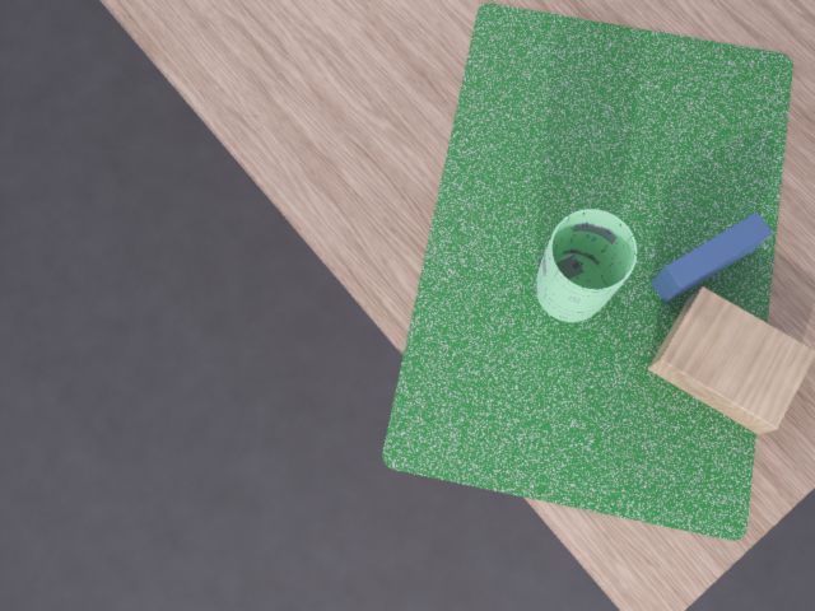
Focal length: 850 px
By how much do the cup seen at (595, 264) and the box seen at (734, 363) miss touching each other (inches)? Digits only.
2.6

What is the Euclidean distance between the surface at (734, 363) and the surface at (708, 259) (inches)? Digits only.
3.9

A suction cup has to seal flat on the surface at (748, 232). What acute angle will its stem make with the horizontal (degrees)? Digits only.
90

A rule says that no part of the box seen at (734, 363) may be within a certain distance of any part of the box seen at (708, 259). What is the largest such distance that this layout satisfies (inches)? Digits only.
0.3

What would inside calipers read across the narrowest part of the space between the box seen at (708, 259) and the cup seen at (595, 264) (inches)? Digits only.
1.6

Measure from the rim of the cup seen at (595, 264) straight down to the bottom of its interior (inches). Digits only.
4.2

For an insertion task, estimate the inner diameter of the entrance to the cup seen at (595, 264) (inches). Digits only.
2.8

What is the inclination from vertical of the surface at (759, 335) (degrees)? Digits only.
90

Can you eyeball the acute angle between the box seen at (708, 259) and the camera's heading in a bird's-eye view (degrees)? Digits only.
62

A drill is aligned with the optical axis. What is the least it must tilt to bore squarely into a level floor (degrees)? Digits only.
16

